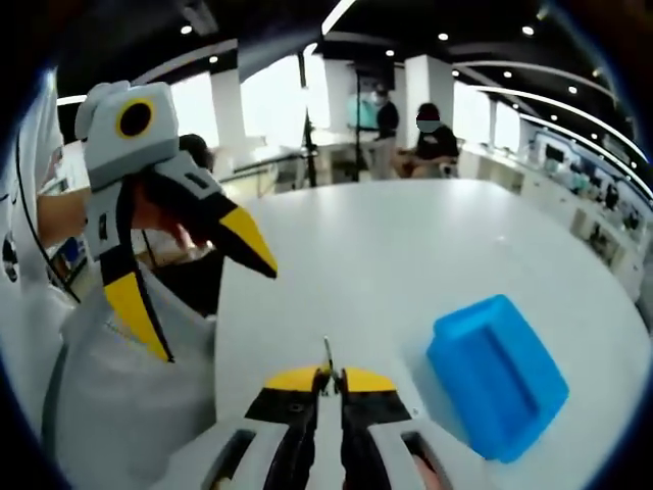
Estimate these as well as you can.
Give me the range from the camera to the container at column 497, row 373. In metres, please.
Roughly 0.176m.

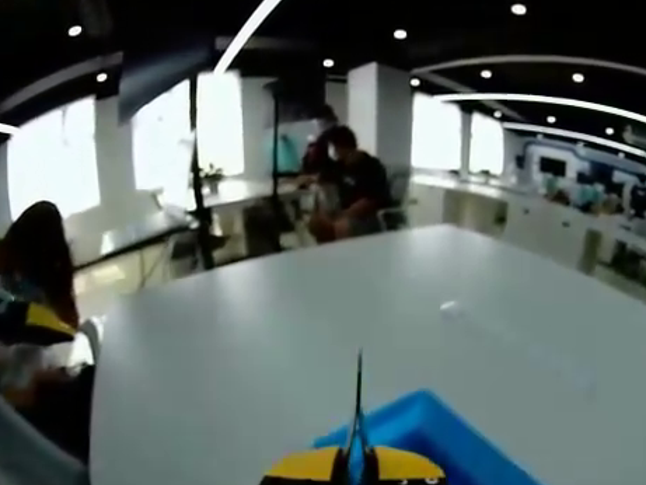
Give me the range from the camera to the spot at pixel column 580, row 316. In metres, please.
Roughly 0.436m.

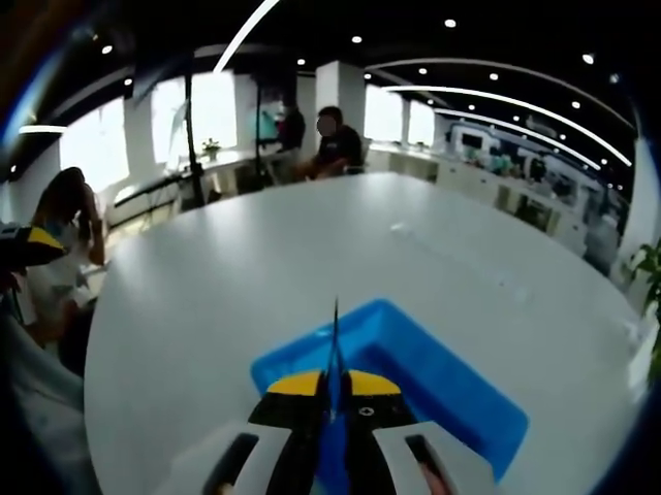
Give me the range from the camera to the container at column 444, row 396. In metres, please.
Roughly 0.140m.

